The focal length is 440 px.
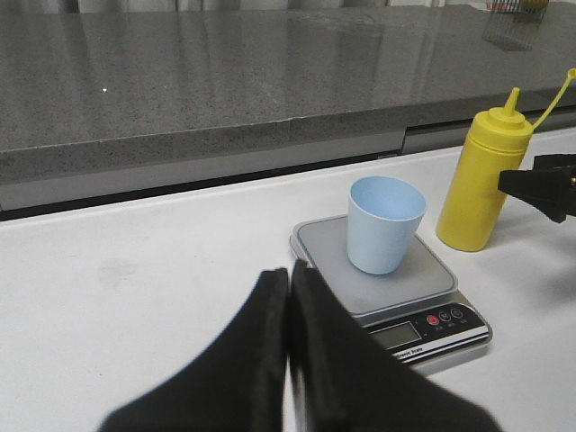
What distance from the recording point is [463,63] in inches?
33.82

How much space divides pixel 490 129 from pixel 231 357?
1.492 ft

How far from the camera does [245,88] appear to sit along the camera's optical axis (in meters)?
0.687

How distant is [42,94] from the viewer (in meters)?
0.623

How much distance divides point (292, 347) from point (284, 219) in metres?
0.475

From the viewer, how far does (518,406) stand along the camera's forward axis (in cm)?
38.7

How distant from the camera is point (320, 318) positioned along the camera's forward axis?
91 mm

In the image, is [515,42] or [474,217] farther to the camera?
[515,42]

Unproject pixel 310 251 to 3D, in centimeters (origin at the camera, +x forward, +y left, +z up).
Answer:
(48.4, -2.4, -6.1)

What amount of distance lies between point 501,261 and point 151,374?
413mm

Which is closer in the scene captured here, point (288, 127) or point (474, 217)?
point (474, 217)

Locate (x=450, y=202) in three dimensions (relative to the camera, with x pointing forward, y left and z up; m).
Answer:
(0.534, -0.195, -0.007)

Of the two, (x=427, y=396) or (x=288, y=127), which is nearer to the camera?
(x=427, y=396)

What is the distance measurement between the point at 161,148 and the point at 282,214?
178 mm

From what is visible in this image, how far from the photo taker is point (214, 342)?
0.269ft

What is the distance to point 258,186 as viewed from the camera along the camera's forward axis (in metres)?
0.643

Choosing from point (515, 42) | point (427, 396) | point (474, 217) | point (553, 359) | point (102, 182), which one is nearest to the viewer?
point (427, 396)

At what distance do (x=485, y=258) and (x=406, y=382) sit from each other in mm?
525

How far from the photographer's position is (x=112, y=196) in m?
0.593

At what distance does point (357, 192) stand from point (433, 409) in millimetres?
387

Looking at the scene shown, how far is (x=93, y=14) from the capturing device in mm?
974

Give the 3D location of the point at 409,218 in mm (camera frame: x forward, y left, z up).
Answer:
(438, -119, -22)

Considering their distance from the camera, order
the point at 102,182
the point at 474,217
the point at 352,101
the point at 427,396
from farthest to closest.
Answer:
the point at 352,101 > the point at 102,182 > the point at 474,217 > the point at 427,396
